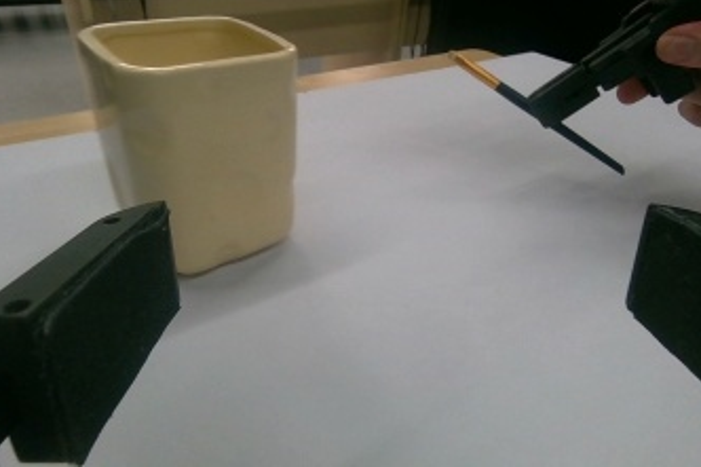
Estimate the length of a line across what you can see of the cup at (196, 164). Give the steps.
True size ≈ 13.6 cm
Edges: (185, 17), (205, 270)
Size in pixels = sqrt((205 - 185)^2 + (270 - 17)^2) = 254 px
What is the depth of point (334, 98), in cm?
47.8
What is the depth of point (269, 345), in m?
0.21
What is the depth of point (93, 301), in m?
0.07
